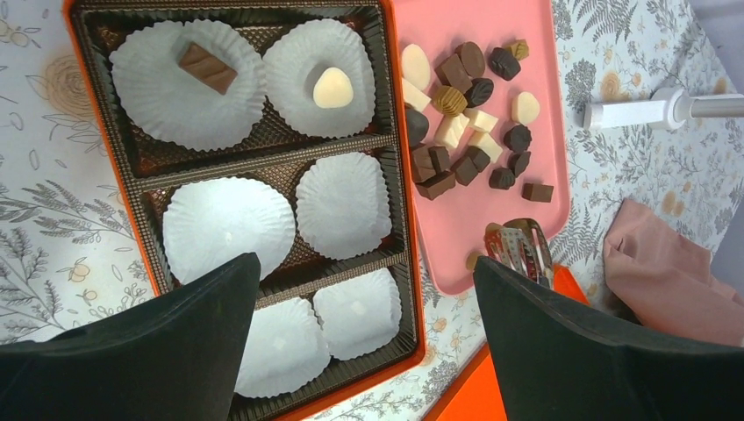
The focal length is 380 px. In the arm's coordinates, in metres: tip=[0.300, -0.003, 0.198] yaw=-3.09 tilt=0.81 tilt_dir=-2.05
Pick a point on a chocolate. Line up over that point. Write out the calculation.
Chocolate: pixel (200, 63)
Spot straight below the gripper: (267, 199)
Error right in the image ≈ -0.042 m
Error up in the image ≈ 0.098 m
Image right, in the arm's axes = (cos(yaw), sin(yaw)) = (cos(-3.09), sin(-3.09)) = (-0.999, -0.052)
Image up, in the arm's axes = (-sin(yaw), cos(yaw)) = (0.052, -0.999)
Move = error right · image right + error up · image up = -0.042 · (-0.999, -0.052) + 0.098 · (0.052, -0.999) = (0.047, -0.096) m
New position = tip + move = (0.300, -0.003) + (0.047, -0.096) = (0.347, -0.099) m
Distance to move = √(0.047² + (-0.096)²) = 0.107 m
Lined up already (within 0.02 m)? 0.107 ≥ 0.02, so no
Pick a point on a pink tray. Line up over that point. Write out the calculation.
Pink tray: pixel (440, 24)
Spot straight below the gripper: (267, 199)
Error right in the image ≈ 0.169 m
Error up in the image ≈ 0.154 m
Image right, in the arm's axes = (cos(yaw), sin(yaw)) = (cos(-3.09), sin(-3.09)) = (-0.999, -0.052)
Image up, in the arm's axes = (-sin(yaw), cos(yaw)) = (0.052, -0.999)
Move = error right · image right + error up · image up = 0.169 · (-0.999, -0.052) + 0.154 · (0.052, -0.999) = (-0.161, -0.163) m
New position = tip + move = (0.300, -0.003) + (-0.161, -0.163) = (0.139, -0.166) m
Distance to move = √((-0.161)² + (-0.163)²) = 0.229 m
Lined up already (within 0.02 m)? 0.229 ≥ 0.02, so no
